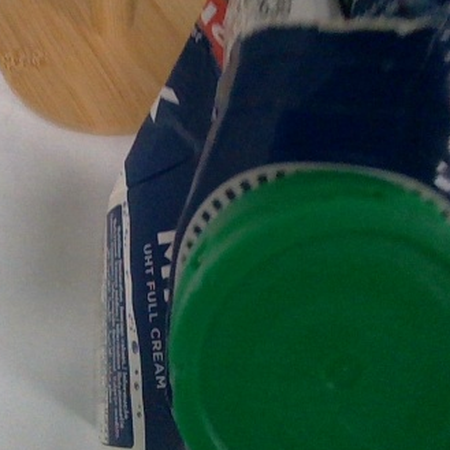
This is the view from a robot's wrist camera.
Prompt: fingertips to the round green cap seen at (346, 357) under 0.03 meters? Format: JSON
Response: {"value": false}

